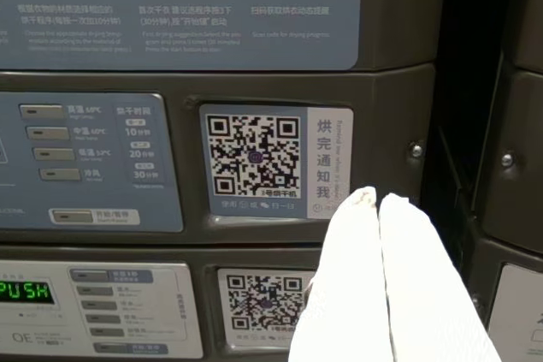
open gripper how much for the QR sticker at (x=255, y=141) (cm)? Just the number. 6.2
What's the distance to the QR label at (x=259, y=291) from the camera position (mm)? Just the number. 457
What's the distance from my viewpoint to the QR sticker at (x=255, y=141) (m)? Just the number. 0.377
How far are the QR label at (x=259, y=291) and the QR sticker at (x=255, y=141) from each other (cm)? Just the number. 13.3
